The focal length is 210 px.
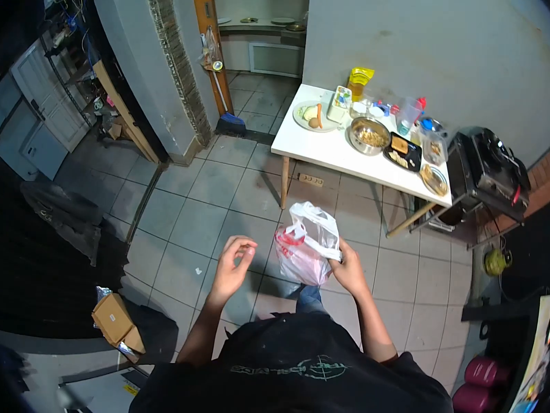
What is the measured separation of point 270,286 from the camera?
1.373 meters

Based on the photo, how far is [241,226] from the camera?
5.118 feet

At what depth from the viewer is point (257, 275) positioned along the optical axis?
139.9 cm

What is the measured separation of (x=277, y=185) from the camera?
5.569 feet

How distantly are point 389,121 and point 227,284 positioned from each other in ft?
4.035

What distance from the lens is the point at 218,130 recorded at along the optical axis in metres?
1.941

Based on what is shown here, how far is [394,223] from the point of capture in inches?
60.63

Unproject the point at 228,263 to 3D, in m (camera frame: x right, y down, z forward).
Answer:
(-0.091, 0.110, 0.395)

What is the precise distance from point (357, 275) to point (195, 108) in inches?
63.97

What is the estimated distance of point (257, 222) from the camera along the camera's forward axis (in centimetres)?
157.4

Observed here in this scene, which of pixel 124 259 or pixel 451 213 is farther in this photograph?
pixel 124 259

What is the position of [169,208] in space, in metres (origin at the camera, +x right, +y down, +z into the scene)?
(-0.882, 0.021, 1.621)

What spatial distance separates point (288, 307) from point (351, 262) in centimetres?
105.7

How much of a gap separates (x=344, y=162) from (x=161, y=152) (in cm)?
159.1

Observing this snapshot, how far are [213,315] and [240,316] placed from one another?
105.4cm

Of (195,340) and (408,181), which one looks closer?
(195,340)

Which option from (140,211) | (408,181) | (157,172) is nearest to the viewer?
(408,181)

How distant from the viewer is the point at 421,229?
4.859 feet

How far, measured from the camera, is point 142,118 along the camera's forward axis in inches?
50.31

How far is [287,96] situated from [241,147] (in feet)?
2.694

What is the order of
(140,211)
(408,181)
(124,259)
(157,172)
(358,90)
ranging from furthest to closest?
1. (157,172)
2. (140,211)
3. (124,259)
4. (358,90)
5. (408,181)

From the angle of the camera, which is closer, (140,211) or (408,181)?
(408,181)

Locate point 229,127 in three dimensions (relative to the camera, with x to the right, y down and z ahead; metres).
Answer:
(-0.441, -0.758, 1.917)
